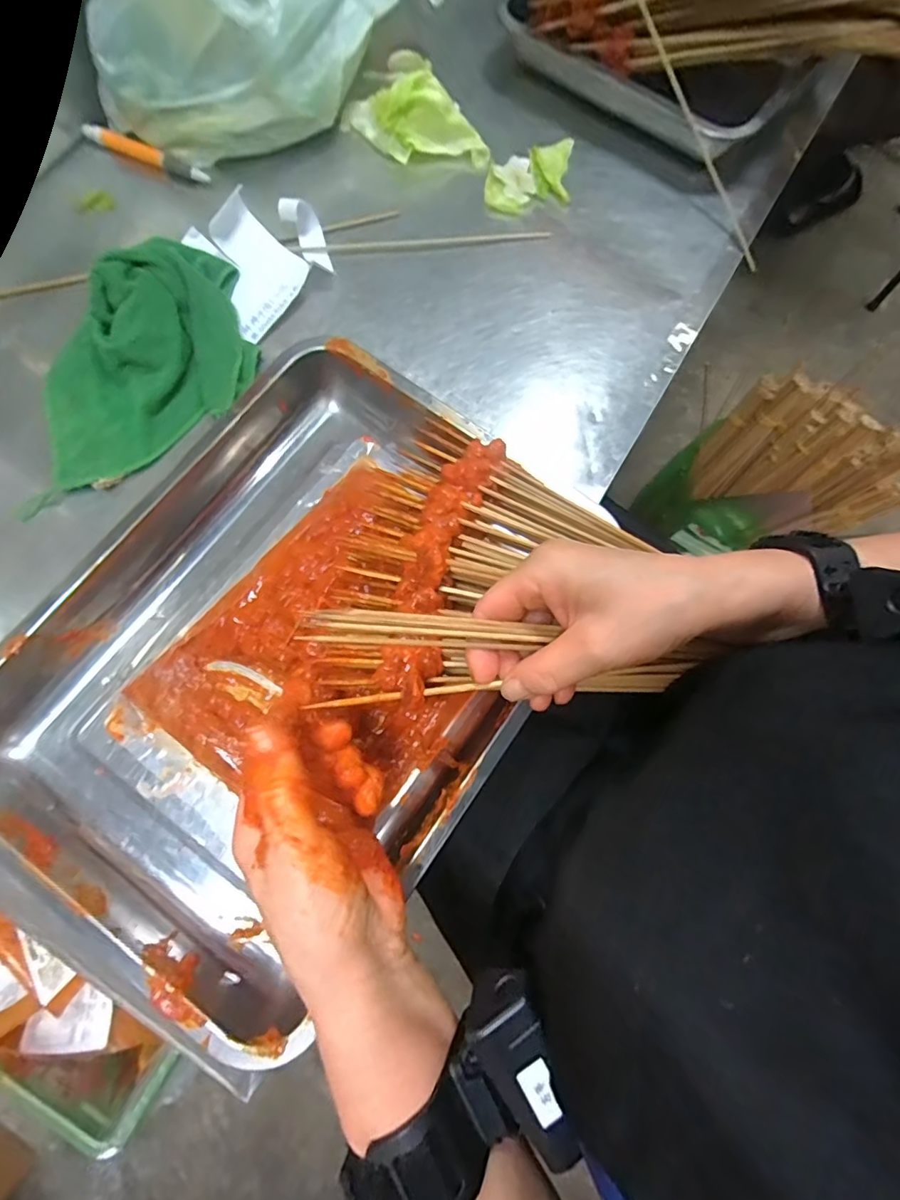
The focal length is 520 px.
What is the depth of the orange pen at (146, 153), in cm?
48.7
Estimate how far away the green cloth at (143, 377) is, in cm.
40.6
